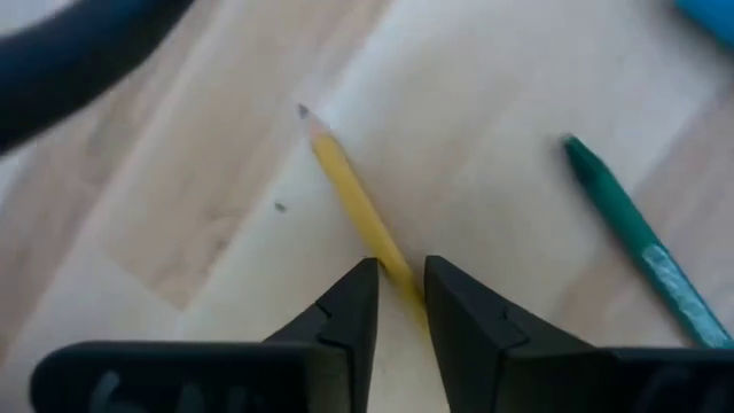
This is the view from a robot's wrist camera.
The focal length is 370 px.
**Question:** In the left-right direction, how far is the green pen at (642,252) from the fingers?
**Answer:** 6.7 cm right

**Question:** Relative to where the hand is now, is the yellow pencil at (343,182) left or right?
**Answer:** left

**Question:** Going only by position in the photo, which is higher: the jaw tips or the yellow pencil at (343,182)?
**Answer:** the yellow pencil at (343,182)

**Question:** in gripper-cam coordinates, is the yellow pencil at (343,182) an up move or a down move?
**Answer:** up

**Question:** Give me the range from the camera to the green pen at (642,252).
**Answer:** 10.3 cm

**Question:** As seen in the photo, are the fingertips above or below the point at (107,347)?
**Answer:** above

